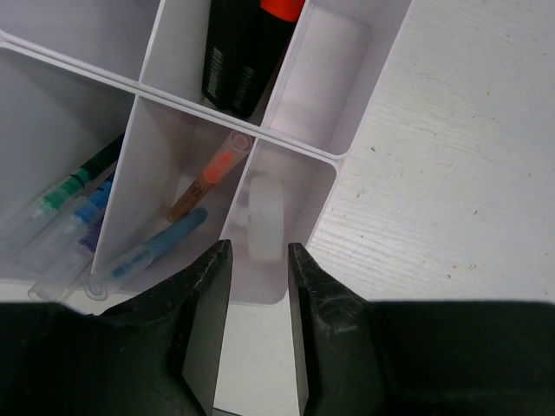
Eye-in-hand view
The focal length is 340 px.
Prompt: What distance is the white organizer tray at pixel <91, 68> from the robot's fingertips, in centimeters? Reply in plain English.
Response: I estimate 9.6cm.

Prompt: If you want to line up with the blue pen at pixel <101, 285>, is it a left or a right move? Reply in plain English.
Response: Should be left.

